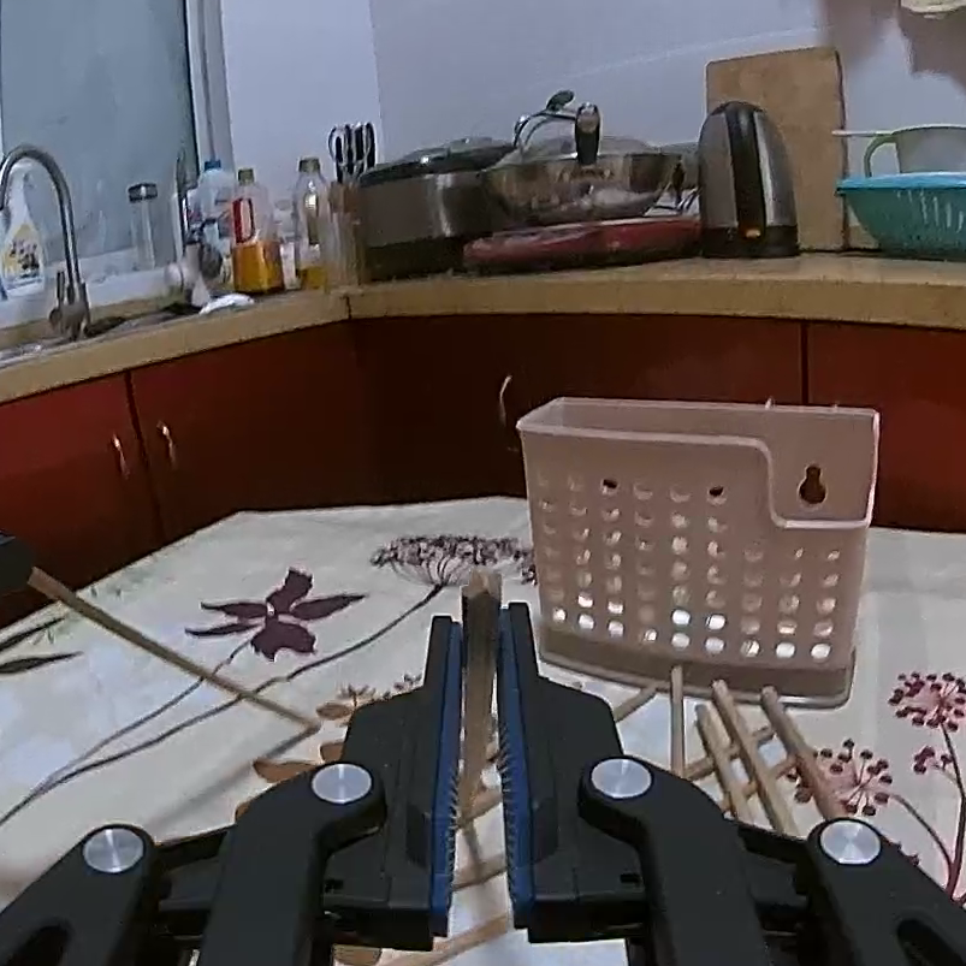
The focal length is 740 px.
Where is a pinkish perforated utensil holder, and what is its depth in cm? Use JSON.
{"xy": [699, 535], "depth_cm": 34.1}
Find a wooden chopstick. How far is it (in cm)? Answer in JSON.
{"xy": [827, 801], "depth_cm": 26.7}
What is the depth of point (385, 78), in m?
1.722
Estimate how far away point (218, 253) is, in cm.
138.3
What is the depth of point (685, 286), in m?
0.706
